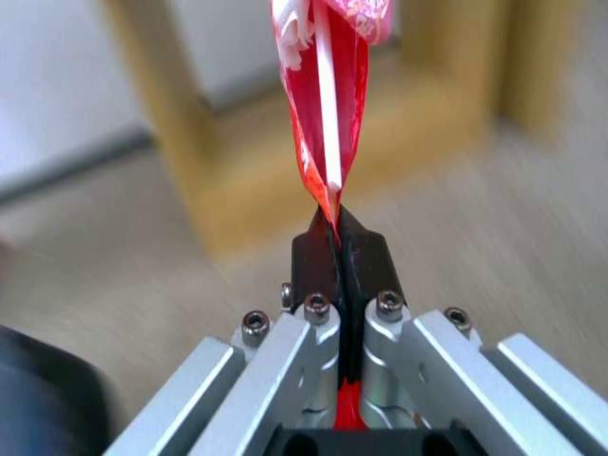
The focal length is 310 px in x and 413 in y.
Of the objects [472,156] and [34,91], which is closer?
[472,156]

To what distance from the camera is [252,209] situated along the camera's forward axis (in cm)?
57.5

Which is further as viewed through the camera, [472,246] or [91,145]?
[91,145]

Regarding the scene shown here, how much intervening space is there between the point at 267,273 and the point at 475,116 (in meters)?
0.46

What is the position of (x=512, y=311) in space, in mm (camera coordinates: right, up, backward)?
(277, -86, -408)

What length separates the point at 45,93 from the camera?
967 millimetres

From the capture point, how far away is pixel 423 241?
1.713ft

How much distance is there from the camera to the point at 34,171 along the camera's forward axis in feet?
3.48

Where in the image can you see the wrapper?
[329,95]

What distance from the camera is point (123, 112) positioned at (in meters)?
1.04

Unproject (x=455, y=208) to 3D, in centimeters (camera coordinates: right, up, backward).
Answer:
(26.9, 2.5, -54.9)

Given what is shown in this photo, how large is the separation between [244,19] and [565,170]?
0.91 meters

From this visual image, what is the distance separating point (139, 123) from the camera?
106.3 centimetres

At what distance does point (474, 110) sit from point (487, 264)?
0.799 ft

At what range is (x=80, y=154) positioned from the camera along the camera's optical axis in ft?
3.51

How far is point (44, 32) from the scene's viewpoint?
0.90 metres

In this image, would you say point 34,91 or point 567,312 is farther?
point 34,91

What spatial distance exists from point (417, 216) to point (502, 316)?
194mm
